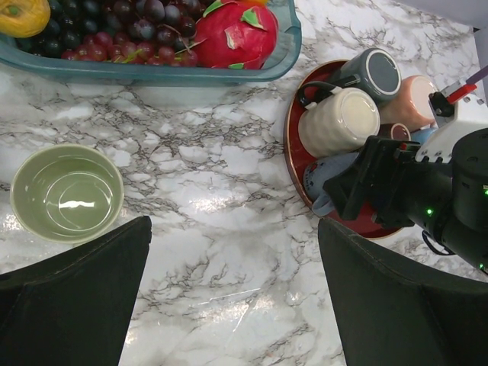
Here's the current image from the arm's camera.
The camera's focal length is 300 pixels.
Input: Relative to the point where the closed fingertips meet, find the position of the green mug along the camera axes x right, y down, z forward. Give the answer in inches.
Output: (-7.5, -0.6, 7.0)
